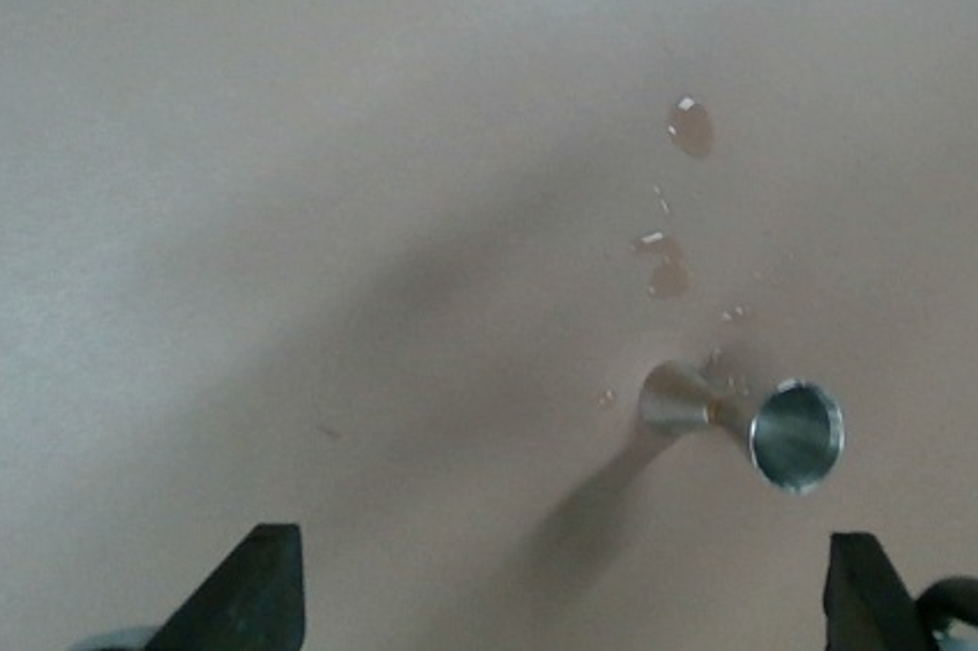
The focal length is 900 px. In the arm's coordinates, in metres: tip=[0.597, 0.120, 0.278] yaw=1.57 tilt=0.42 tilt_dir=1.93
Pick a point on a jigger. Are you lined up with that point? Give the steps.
Jigger: at (792, 437)
Where the gripper would land: (371, 404)
Error right in the picture ≈ 0.169 m
Error up in the picture ≈ -0.015 m
Picture right, in the arm's axes = (cos(yaw), sin(yaw)) = (cos(1.57), sin(1.57)) = (0.001, 1.000)
Picture up, in the arm's axes = (-sin(yaw), cos(yaw)) = (-1.000, 0.001)
Move = error right × picture right + error up × picture up = 0.169 × (0.001, 1.000) + (-0.015) × (-1.000, 0.001) = (0.015, 0.169) m
Goal = tip + move = (0.597, 0.120) + (0.015, 0.169) = (0.612, 0.289) m
Length of the move = √(0.015² + 0.169²) = 0.170 m
Lined up (within 0.02 m)? 0.170 ≥ 0.02, so no
